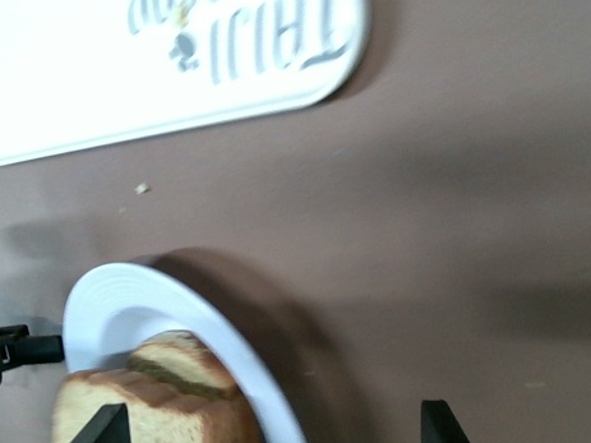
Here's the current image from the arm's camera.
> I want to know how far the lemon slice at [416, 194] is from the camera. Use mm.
No lemon slice in view, so I can't say.
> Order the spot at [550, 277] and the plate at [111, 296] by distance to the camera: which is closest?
I'd say the spot at [550, 277].
